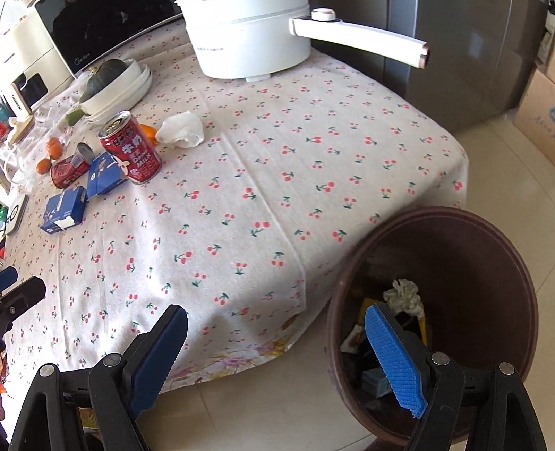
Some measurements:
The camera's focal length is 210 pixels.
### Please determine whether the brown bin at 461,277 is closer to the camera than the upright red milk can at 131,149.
No

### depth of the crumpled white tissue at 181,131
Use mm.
285 millimetres

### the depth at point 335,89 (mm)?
338 millimetres

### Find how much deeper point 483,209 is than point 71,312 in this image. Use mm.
292 millimetres

